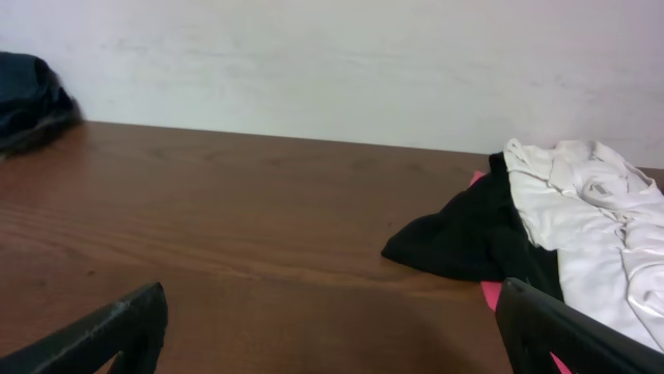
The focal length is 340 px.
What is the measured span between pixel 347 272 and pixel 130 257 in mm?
223

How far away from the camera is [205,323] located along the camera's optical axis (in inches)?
11.07

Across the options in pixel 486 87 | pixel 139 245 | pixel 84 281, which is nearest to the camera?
pixel 84 281

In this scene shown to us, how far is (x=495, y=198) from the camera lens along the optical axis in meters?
0.437

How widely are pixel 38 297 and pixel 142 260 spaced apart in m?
0.084

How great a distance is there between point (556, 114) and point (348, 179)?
0.382 metres

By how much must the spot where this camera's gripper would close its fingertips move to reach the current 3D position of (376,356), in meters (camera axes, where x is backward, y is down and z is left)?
(-0.169, 0.100, -0.037)

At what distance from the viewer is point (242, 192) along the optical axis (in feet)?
1.512

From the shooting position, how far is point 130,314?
0.079 m

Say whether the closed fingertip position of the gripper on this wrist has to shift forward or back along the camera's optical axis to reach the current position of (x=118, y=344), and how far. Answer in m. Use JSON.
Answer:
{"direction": "back", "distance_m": 0.020}

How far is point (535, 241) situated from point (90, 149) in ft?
2.156

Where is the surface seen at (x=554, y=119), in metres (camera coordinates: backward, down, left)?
(-0.576, -0.113, -0.389)

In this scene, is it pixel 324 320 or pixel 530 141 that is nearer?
pixel 324 320

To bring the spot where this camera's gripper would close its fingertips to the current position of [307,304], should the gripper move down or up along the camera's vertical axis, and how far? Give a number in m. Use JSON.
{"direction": "down", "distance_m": 0.073}

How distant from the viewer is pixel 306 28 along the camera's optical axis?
52.8 cm

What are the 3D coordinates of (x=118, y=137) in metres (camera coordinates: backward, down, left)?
(-0.589, -0.084, 0.370)

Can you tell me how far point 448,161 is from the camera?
576mm

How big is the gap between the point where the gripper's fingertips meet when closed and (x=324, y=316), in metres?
0.215

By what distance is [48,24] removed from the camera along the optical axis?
56.2cm

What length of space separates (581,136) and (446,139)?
0.233 meters

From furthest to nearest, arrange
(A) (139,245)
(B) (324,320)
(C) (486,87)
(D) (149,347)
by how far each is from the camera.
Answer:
(C) (486,87) → (A) (139,245) → (B) (324,320) → (D) (149,347)

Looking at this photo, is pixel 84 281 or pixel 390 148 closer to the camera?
pixel 84 281

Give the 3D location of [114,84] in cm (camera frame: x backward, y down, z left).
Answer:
(-60.6, -18.3, 38.9)

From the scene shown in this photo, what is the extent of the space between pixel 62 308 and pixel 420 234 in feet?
1.128

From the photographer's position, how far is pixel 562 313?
0.235ft

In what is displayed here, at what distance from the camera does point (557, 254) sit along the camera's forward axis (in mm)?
353

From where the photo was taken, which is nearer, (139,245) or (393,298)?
(393,298)
